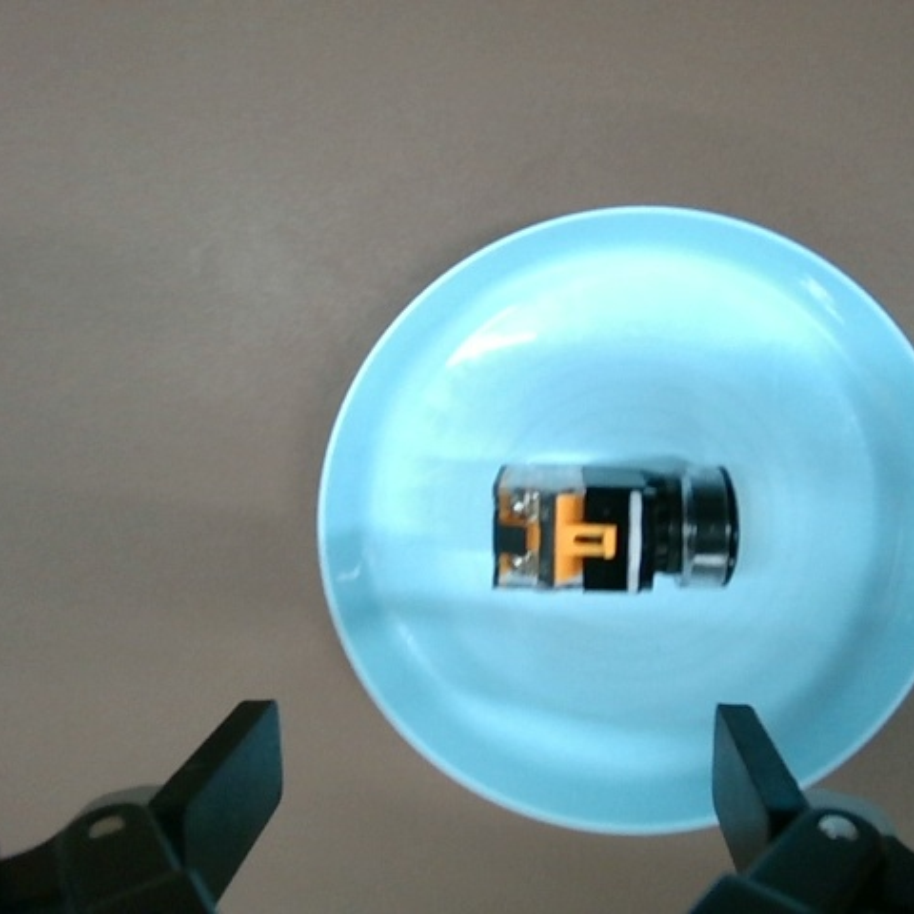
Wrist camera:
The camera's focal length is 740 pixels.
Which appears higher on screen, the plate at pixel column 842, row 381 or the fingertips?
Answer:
The plate at pixel column 842, row 381.
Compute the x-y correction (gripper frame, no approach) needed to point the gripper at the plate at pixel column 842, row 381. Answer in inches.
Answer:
Right 3.8 inches, up 3.2 inches.
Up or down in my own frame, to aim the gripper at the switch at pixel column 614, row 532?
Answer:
Up.
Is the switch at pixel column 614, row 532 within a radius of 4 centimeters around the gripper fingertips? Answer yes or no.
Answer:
No.
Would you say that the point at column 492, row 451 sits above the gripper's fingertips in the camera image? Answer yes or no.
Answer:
Yes.
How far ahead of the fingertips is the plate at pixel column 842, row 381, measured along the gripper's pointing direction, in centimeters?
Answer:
5.7 centimeters.
